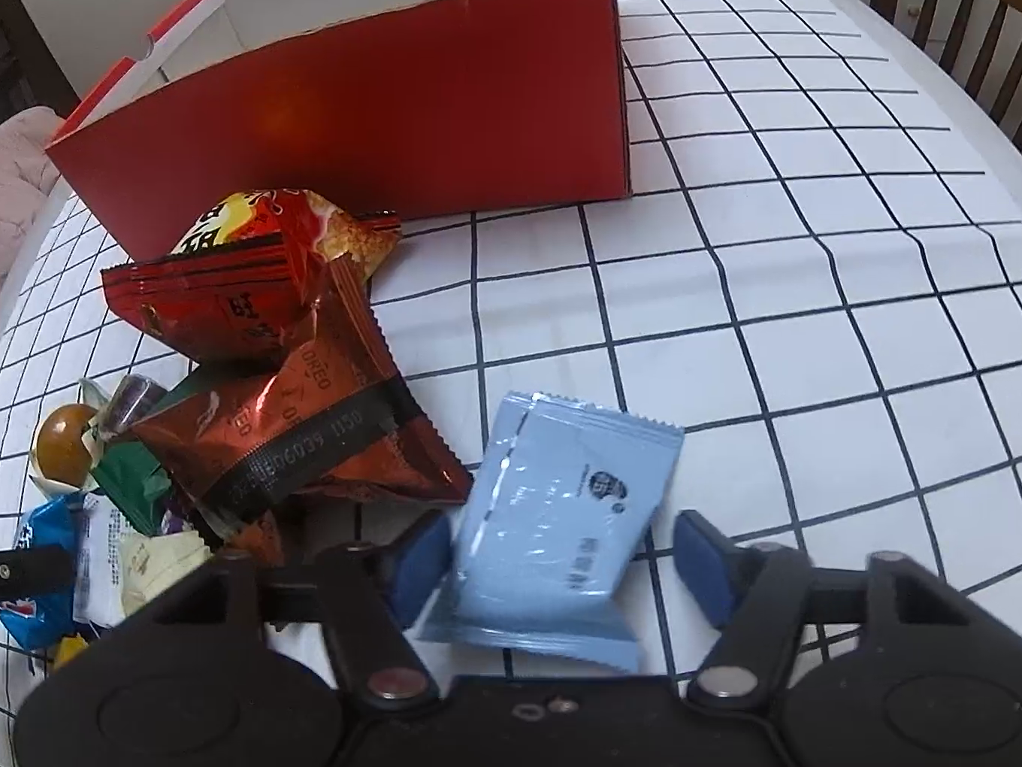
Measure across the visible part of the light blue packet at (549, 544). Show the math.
Actual size ≈ 6.2 cm
Opposite edges: (529, 650), (577, 402)
Size in pixels = √((577 − 529)² + (650 − 402)²) = 253 px
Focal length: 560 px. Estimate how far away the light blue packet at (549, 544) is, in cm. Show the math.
Depth = focal length × actual size ÷ size in pixels = 560 × 6.2 ÷ 253 = 13.7 cm
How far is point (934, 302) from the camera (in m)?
0.195
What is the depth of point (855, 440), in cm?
17.4
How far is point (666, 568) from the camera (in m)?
0.162
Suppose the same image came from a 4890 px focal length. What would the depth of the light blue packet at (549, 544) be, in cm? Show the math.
Depth = focal length × actual size ÷ size in pixels = 4890 × 6.2 ÷ 253 = 119.8 cm
